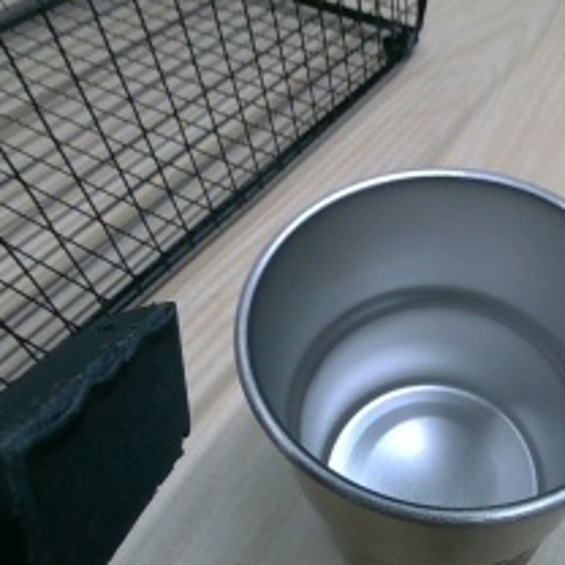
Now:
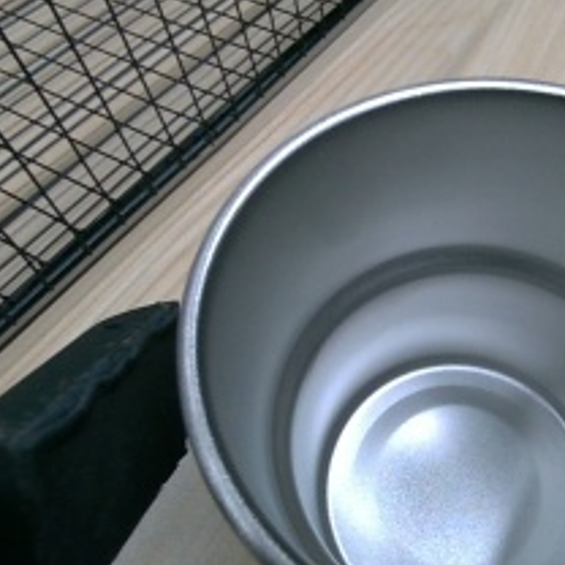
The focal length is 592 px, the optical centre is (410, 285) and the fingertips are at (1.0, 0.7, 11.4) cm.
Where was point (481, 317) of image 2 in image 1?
[446, 344]
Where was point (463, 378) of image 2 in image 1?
[433, 396]
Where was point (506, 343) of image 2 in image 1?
[465, 365]
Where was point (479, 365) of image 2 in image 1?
[445, 384]
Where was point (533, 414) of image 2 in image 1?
[489, 420]
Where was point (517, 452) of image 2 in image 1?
[478, 450]
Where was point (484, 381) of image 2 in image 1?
[450, 397]
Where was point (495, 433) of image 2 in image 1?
[461, 437]
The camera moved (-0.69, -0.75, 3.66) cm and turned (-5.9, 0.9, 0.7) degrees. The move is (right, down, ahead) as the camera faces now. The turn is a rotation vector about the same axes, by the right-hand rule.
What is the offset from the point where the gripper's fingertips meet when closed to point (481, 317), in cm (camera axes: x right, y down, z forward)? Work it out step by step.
In image 1: (446, 344)
Lens distortion: small
With the camera's turn undone = (446, 344) rotated by (5.9, -0.9, -0.7) degrees = (437, 282)
Parallax in x = 437 - 481 = -44 px
Pixels from centre = 437 - 410 = 27 px
Depth = (focal length * move right - pixels from centre * move ahead) / parallax = (592 * (-0.69) - 27 * 3.66) / (-44) = (-408.48 - 98.82) / (-44) = -507.3 / (-44) = 11.5 cm
Right of the camera = (x - centre x) * depth / focal length = (481 - 410) * 11.5 / 592 = 1.4 cm
Down from the camera = (y - centre y) * depth / focal length = (317 - 285) * 11.5 / 592 = 0.6 cm
Offset = (right, down, depth) - fingertips = (1.4, 0.6, 11.5) - (1.0, 0.7, 11.4) = (0.4, -0.1, 0.1) cm
If I closed now, would that point be between the fingertips? yes
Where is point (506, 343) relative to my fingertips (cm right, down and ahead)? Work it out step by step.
In image 1: (465, 365)
Lens distortion: small
With the camera's turn undone = (465, 365) rotated by (5.9, -0.9, -0.7) degrees = (456, 303)
Parallax in x = 456 - 506 = -50 px
Pixels from centre = 456 - 410 = 46 px
Depth = (focal length * move right - pixels from centre * move ahead) / parallax = (592 * (-0.69) - 46 * 3.66) / (-50) = (-408.48 - 168.36) / (-50) = -576.84 / (-50) = 11.5 cm
Right of the camera = (x - centre x) * depth / focal length = (506 - 410) * 11.5 / 592 = 1.9 cm
Down from the camera = (y - centre y) * depth / focal length = (343 - 285) * 11.5 / 592 = 1.1 cm
Offset = (right, down, depth) - fingertips = (1.9, 1.1, 11.5) - (1.0, 0.7, 11.4) = (0.9, 0.4, 0.1) cm
If I closed now, would that point be between the fingertips? yes
